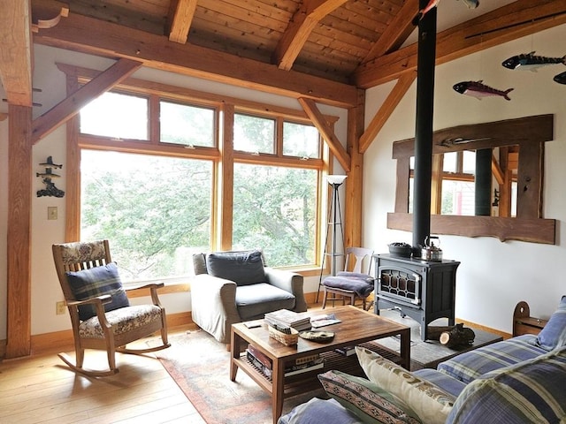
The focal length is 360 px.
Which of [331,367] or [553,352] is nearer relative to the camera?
[553,352]

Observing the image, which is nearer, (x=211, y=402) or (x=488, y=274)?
(x=211, y=402)

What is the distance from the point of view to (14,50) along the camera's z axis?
1908 mm

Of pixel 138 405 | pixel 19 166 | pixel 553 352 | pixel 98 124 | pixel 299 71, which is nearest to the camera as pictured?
pixel 553 352

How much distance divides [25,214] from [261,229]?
252 centimetres

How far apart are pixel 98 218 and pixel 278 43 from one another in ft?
9.58

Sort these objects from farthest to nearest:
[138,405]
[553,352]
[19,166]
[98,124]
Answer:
[98,124] > [19,166] > [138,405] > [553,352]

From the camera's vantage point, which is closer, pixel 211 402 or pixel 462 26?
pixel 211 402

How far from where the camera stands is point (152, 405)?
242cm

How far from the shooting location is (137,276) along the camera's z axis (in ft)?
12.8

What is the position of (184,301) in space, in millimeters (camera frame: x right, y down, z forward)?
(-1099, 1000, 4066)

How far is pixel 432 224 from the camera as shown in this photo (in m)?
4.38

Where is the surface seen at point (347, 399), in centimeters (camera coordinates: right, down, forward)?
(21, 63, 122)

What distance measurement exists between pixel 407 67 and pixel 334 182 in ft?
5.53

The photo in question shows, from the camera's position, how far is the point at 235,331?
8.76ft

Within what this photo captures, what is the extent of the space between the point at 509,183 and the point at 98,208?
4.19 meters

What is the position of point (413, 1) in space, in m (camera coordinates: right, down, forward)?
(1.62, -2.61, 4.52)

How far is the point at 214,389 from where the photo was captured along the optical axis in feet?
8.64

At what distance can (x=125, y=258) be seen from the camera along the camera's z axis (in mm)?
3857

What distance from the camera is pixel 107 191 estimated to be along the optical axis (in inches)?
147

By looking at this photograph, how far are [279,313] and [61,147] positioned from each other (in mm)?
2572

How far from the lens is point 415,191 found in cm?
382

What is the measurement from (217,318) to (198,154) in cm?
189
